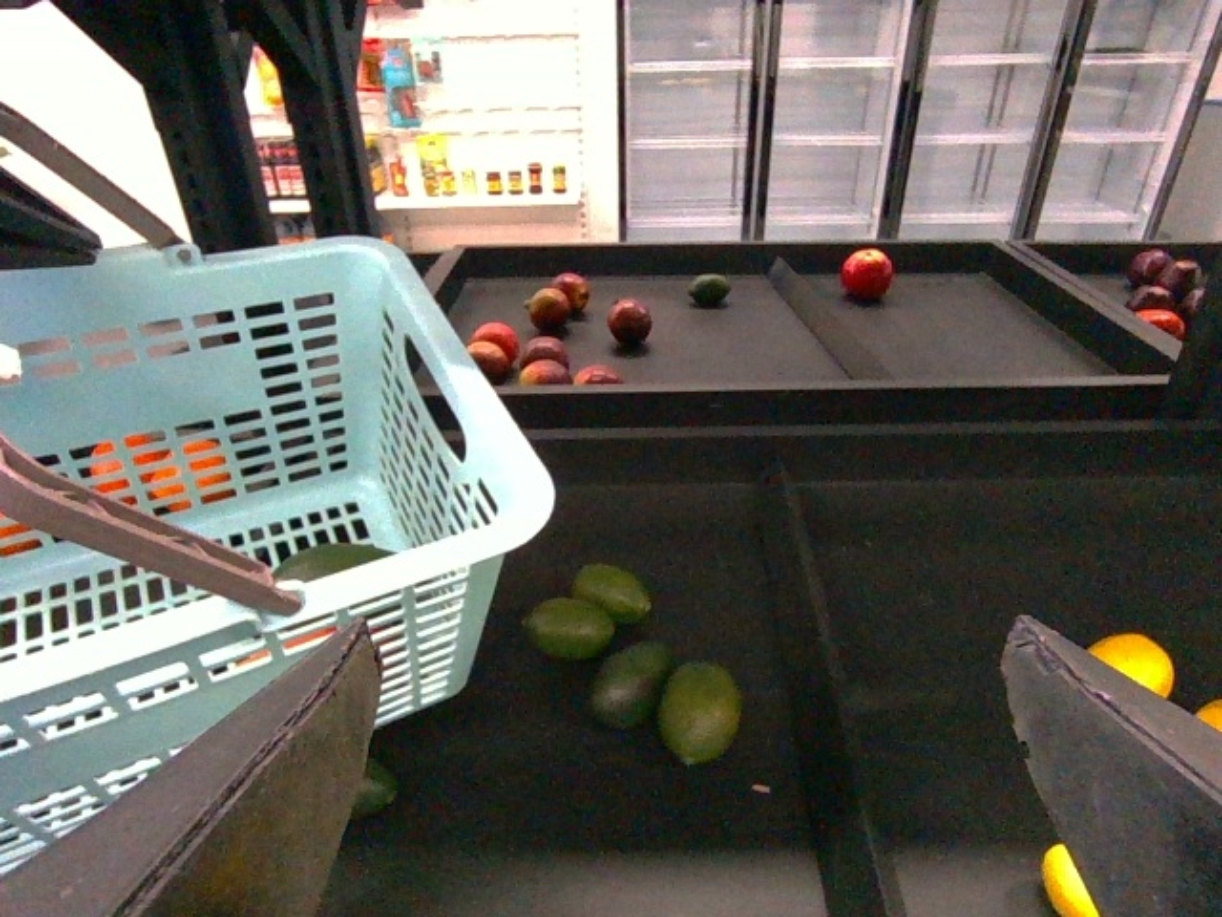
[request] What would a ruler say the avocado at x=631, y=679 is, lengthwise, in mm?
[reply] 78 millimeters
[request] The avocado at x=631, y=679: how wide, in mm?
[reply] 53 millimeters
